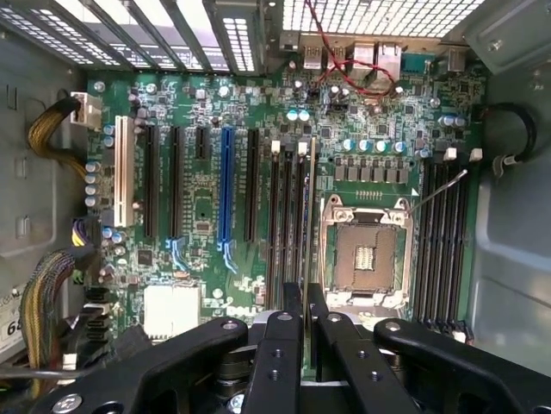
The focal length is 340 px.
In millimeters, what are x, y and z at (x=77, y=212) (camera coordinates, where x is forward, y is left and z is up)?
(272, 160, -1)

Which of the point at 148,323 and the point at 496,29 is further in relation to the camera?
the point at 148,323

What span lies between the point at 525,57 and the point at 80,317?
35.1cm

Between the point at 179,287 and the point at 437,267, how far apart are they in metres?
0.216

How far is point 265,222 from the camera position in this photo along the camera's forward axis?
28.0cm

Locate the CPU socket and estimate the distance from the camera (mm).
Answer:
[366,260], 281 mm

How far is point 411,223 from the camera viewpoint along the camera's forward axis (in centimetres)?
27.9

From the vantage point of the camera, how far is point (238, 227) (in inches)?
11.02

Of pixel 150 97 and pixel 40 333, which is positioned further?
pixel 150 97

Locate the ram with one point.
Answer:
(310,207)

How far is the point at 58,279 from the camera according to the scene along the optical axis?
20.3 cm

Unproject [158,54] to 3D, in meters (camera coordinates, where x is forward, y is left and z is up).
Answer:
(0.237, 0.082, 0.110)

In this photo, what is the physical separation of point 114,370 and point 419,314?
0.855 feet

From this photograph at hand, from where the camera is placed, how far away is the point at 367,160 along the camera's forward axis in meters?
0.276

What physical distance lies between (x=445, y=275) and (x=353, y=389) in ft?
0.790

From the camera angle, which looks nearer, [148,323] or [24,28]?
[24,28]

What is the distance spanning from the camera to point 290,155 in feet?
0.882

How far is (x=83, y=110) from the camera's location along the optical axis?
247mm

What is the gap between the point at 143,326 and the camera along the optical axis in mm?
286
